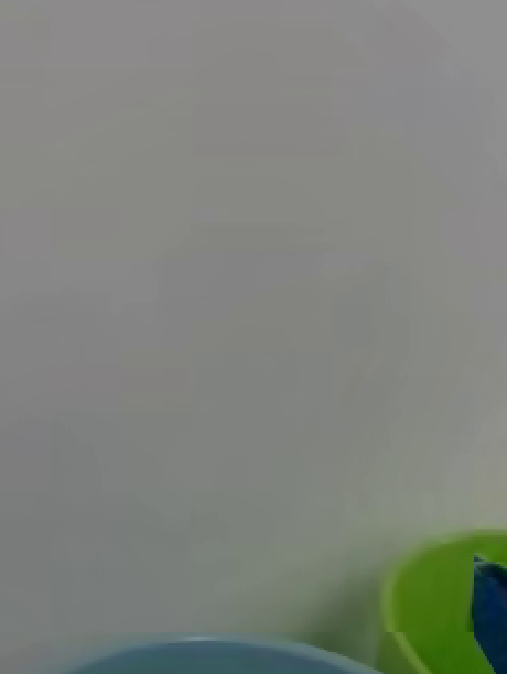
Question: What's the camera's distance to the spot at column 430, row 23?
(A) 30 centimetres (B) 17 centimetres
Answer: (A) 30 centimetres

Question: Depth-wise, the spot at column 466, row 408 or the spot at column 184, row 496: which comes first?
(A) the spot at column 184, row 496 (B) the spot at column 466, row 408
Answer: (A) the spot at column 184, row 496

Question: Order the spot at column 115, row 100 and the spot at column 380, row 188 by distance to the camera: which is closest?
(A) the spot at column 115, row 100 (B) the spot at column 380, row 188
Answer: (A) the spot at column 115, row 100

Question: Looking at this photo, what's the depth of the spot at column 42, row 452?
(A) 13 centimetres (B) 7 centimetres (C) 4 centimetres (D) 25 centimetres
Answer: (D) 25 centimetres

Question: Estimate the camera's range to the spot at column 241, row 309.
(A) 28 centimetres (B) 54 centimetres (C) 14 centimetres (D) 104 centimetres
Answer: (A) 28 centimetres

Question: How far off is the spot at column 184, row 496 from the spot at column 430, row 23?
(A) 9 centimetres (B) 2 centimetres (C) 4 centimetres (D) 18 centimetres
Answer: (D) 18 centimetres

